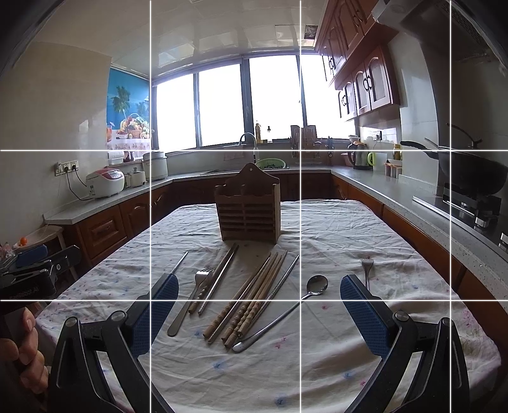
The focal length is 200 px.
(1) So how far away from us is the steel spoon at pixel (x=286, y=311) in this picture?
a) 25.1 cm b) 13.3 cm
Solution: a)
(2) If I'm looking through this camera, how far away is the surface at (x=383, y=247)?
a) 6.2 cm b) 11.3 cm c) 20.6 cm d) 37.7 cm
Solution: d)
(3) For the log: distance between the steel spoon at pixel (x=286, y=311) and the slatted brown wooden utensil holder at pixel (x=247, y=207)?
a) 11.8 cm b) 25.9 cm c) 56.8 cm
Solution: b)
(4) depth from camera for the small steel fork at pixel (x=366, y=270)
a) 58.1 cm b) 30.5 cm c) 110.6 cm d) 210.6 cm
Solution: b)
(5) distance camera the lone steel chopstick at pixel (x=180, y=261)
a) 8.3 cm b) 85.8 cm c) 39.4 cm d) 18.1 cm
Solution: c)
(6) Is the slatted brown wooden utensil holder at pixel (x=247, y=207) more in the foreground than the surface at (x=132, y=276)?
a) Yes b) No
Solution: b)
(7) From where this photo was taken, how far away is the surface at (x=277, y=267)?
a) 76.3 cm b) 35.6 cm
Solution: b)
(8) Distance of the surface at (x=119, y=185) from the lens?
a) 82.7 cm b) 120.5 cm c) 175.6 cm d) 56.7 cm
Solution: b)
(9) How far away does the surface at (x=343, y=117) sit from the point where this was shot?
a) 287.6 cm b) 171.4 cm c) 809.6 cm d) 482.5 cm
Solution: b)
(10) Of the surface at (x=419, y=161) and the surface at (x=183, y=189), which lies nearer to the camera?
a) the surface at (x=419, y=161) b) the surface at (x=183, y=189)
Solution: a)
